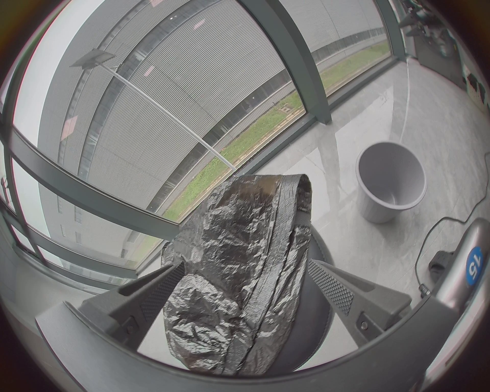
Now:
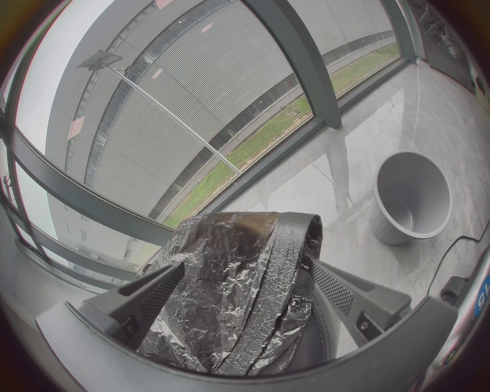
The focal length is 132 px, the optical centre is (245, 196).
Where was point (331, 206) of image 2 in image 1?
[323, 193]
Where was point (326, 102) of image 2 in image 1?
[316, 98]
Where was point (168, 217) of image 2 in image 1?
[165, 211]
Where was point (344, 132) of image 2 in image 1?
[334, 127]
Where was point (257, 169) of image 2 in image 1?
[254, 161]
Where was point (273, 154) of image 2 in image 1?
[269, 148]
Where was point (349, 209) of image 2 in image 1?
[337, 193]
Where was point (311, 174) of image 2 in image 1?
[303, 165]
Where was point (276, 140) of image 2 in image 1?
[270, 134]
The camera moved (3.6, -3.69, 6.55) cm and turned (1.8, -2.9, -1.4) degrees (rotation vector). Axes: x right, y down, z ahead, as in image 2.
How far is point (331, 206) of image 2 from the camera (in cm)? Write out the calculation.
In image 1: (323, 193)
Lens distortion: too large to triangulate
Estimated depth ≈ 50.2 cm
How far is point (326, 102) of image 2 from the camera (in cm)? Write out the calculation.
In image 1: (316, 98)
Lens distortion: too large to triangulate
Estimated depth ≈ 52.3 cm
